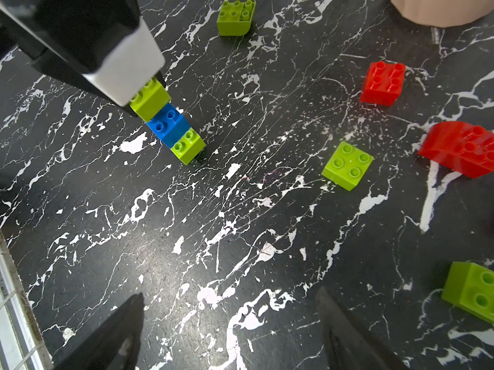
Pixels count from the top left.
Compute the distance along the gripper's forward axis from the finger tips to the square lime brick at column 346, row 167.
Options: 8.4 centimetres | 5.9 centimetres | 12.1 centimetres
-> 12.1 centimetres
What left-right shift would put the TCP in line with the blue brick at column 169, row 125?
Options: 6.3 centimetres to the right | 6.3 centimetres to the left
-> 6.3 centimetres to the left
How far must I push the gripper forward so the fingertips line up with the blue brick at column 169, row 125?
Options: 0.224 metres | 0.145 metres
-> 0.145 metres
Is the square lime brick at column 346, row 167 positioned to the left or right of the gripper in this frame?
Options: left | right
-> right
